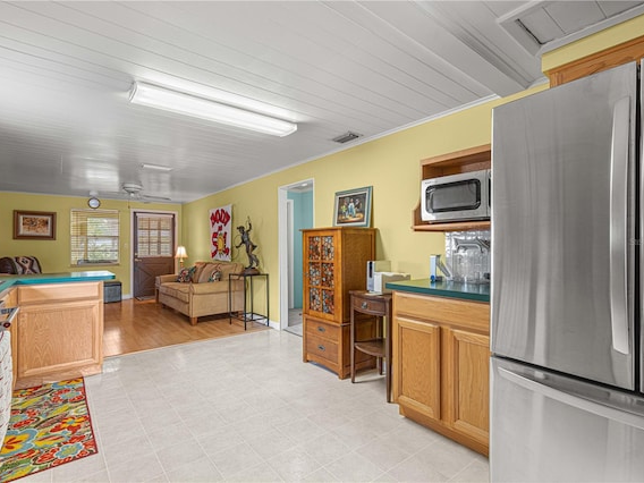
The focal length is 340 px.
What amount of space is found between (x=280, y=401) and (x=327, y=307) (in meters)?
1.03

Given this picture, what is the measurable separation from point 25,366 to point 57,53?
2577 millimetres

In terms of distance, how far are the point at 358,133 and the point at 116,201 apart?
6608 mm

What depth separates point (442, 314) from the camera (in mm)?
2114

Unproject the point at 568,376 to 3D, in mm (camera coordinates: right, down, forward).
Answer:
(874, 482, 1245)

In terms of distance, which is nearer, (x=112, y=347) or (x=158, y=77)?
(x=158, y=77)

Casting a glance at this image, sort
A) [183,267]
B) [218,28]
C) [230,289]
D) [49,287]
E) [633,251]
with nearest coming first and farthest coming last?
[633,251]
[218,28]
[49,287]
[230,289]
[183,267]

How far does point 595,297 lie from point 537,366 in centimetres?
34

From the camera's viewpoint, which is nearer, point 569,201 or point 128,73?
point 569,201

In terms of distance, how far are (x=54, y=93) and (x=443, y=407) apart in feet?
11.1

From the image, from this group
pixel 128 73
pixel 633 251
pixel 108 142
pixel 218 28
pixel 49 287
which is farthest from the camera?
pixel 108 142

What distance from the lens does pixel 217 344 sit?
13.7 feet

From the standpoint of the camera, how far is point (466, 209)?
2.39 meters

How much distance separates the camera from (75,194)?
6.90 m

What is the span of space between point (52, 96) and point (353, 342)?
305 cm

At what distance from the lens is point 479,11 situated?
5.46 ft

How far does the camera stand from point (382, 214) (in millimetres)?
3445

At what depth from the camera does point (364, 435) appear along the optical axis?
2.18 m

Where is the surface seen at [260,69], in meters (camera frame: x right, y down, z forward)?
(-0.39, -1.09, 2.12)

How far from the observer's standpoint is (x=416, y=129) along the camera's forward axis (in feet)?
10.3

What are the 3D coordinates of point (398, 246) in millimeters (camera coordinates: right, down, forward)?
(727, 48, 3281)

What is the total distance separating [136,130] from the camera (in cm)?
316

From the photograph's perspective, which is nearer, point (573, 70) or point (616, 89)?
point (616, 89)
